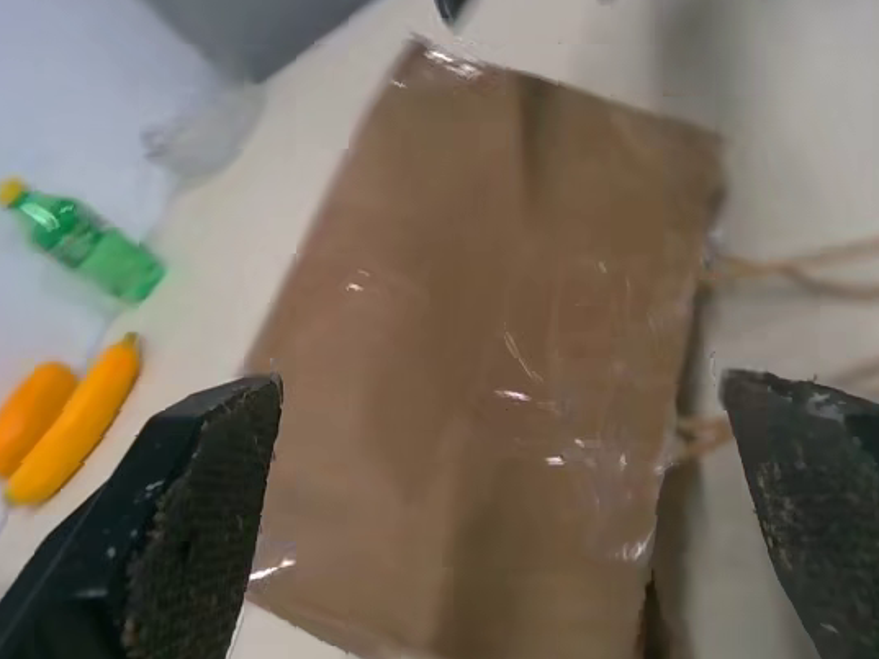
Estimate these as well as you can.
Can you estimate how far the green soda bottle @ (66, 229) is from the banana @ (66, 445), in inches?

8.4 in

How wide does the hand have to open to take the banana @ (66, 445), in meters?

0.038 m

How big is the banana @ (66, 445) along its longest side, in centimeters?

15.7 cm

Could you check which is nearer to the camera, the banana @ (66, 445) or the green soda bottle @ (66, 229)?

the banana

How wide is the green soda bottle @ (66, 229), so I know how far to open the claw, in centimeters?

5.7 cm

